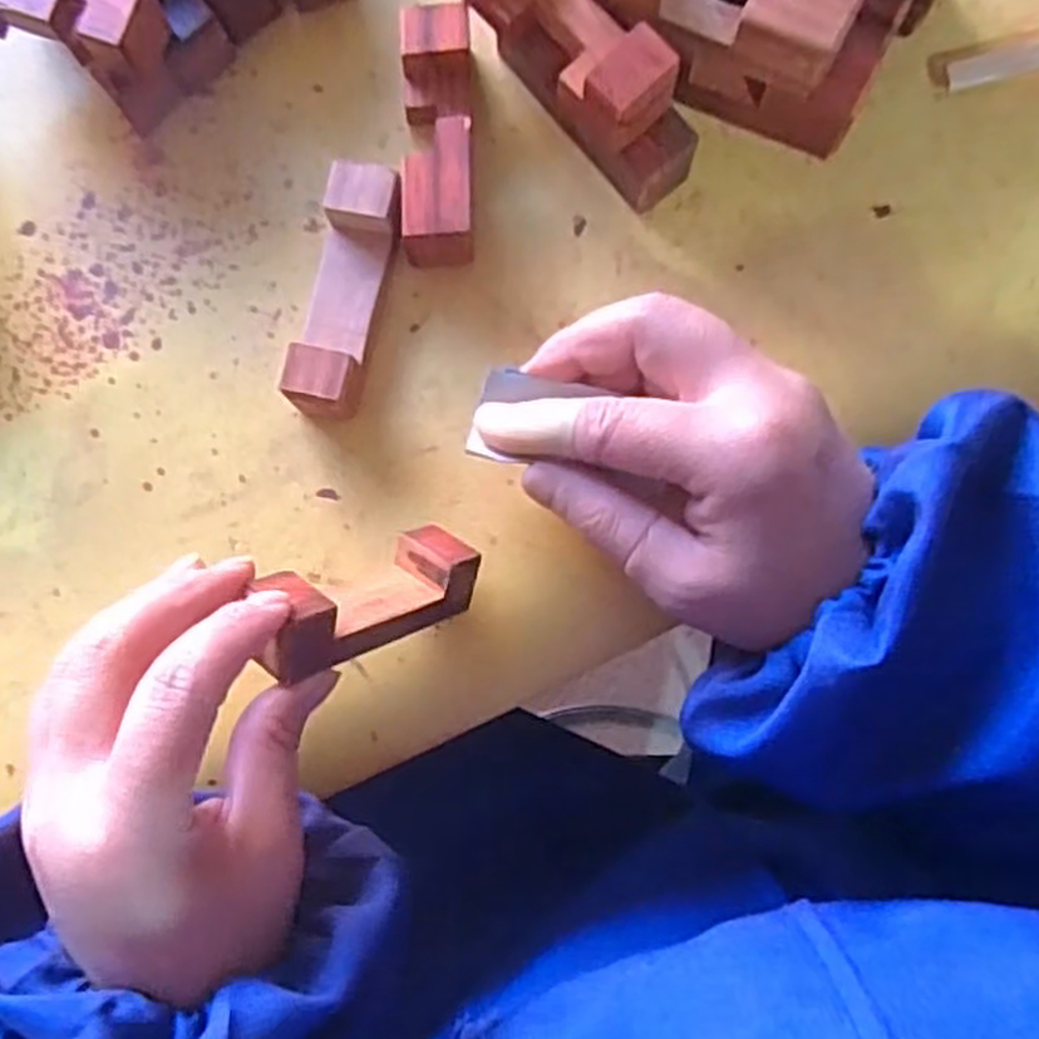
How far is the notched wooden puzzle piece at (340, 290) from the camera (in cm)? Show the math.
Edges: (374, 165), (312, 416)
Real size ≈ 8.5 cm
Apparent size = √((374 − 312)² + (416 − 165)²) = 259 px
Focal length ≈ 930 px
Distance from the camera = focal length × real size ÷ apparent size = 930 × 8.5 ÷ 259 = 30.5 cm
